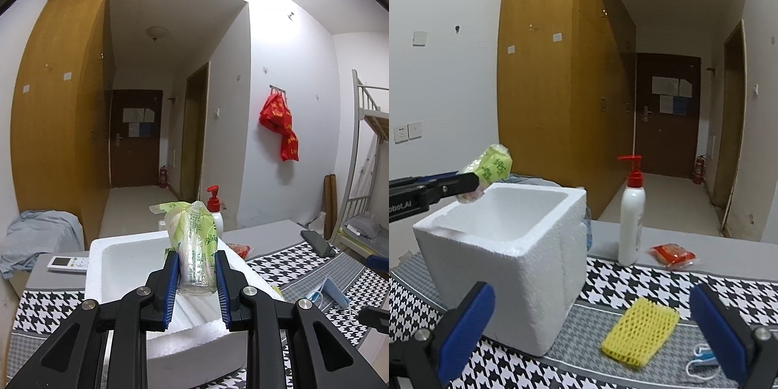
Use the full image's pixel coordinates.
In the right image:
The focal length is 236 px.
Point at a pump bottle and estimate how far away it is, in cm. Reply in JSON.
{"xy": [631, 215], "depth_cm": 38.9}
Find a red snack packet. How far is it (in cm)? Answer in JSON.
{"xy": [672, 254], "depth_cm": 42.4}
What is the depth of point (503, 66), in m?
1.332
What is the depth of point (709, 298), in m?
0.091
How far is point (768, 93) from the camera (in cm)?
104.0
